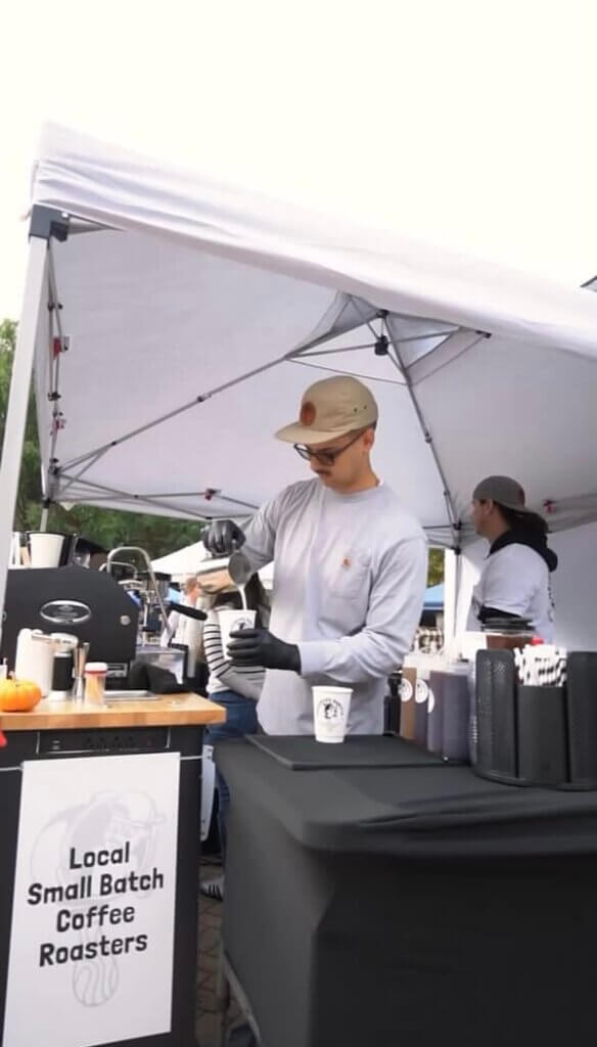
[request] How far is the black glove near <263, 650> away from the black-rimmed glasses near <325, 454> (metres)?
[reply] 0.565 metres
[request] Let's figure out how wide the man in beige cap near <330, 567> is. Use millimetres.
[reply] 535 millimetres
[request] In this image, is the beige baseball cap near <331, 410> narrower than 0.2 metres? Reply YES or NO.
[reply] YES
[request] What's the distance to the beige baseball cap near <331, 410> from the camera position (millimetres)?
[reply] 2138 millimetres
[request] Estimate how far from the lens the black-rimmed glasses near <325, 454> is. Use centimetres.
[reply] 214.6 centimetres
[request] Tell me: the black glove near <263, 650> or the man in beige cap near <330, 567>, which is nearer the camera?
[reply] the black glove
